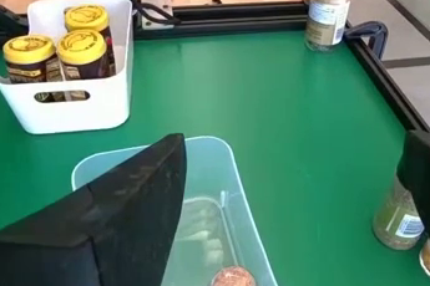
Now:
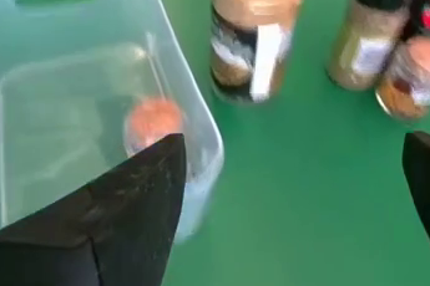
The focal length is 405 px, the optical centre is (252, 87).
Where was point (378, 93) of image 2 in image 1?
[421, 257]
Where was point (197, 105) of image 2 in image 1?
[267, 278]
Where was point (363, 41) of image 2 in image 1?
[405, 215]
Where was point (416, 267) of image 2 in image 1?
out of view
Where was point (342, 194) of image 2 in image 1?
out of view
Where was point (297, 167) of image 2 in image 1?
out of view
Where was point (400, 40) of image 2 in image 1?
out of view
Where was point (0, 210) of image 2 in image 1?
out of view
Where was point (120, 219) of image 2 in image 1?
on the gripper
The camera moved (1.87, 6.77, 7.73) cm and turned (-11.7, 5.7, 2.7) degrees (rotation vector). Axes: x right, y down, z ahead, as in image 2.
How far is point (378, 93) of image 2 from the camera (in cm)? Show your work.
Same point in image 1: (421, 257)
Lens distortion: small
Without the rotation = (421, 257) rotated by (11.7, -5.7, -2.7) degrees = (372, 156)
Disparity in y = 156 - 93 = 63 px
Pixels from centre = 156 - 87 = 69 px
Depth = (focal length * move down - pixels from centre * move ahead) / disparity = (405 * 6.77 - 69 * 7.73) / 63 = (2741.85 - 533.37) / 63 = 2208.48 / 63 = 35.1 cm
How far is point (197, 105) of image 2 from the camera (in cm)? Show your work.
Same point in image 1: (267, 278)
Lens distortion: small
Without the rotation = (267, 278) rotated by (11.7, -5.7, -2.7) degrees = (233, 185)
Disparity in y = 185 - 105 = 80 px
Pixels from centre = 185 - 87 = 98 px
Depth = (focal length * move down - pixels from centre * move ahead) / disparity = (405 * 6.77 - 98 * 7.73) / 80 = (2741.85 - 757.54) / 80 = 1984.31 / 80 = 24.8 cm
